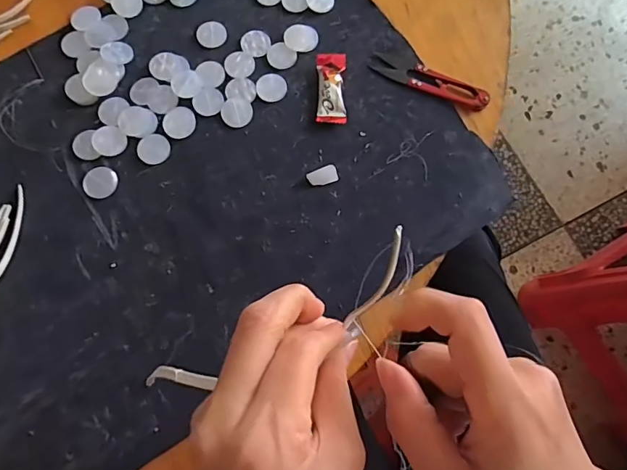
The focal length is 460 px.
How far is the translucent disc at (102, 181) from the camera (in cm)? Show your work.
Edges: (82, 182), (118, 182)
Physical span ~ 2.9 cm
Apparent span = 118 - 82 = 36 px
Distance = focal length * physical span / apparent span = 460 * 2.9 / 36 = 37.1 cm
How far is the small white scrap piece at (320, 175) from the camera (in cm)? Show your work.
Edges: (308, 182), (337, 171)
Physical span ~ 2.5 cm
Apparent span = sqrt((337 - 308)**2 + (182 - 171)**2) = 31 px
Distance = focal length * physical span / apparent span = 460 * 2.5 / 31 = 37.1 cm
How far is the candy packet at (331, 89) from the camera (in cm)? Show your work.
Edges: (331, 53), (331, 124)
Physical span ~ 6.0 cm
Apparent span = 124 - 53 = 71 px
Distance = focal length * physical span / apparent span = 460 * 6.0 / 71 = 38.9 cm
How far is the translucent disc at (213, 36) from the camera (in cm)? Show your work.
Edges: (195, 35), (227, 35)
Physical span ~ 2.8 cm
Apparent span = 227 - 195 = 32 px
Distance = focal length * physical span / apparent span = 460 * 2.8 / 32 = 40.2 cm
